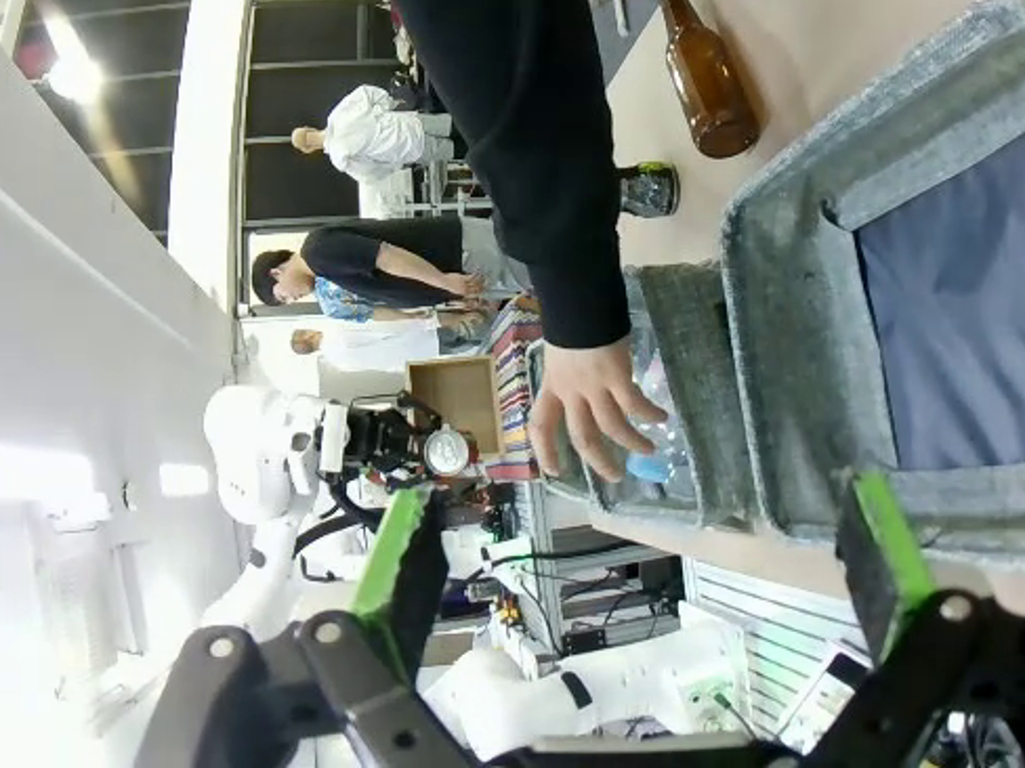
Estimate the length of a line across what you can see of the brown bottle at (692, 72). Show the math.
Physical span ~ 5.2 cm
Edges: (672, 80), (729, 58)
Span in pixels = sqrt((729 - 672)**2 + (80 - 58)**2) = 61 px
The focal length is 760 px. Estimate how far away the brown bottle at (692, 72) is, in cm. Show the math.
Distance from the camera = focal length * physical span / span in pixels = 760 * 5.2 / 61 = 64.8 cm
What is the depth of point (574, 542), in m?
2.598
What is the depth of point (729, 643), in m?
0.994
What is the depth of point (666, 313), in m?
0.581
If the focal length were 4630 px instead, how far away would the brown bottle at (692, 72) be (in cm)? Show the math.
Distance from the camera = focal length * physical span / span in pixels = 4630 * 5.2 / 61 = 394.7 cm
